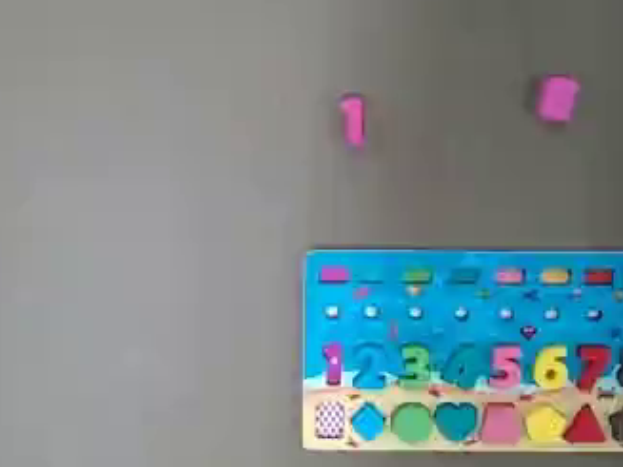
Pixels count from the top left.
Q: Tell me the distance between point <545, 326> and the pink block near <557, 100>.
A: 18.9 cm
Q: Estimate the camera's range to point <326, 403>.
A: 64.2 cm
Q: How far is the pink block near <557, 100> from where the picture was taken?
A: 60.2 cm
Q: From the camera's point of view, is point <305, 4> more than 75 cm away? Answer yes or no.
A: no
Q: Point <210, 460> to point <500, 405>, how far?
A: 25.9 cm
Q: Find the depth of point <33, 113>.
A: 59.5 cm
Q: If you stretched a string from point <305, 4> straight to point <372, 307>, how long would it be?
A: 25.4 cm
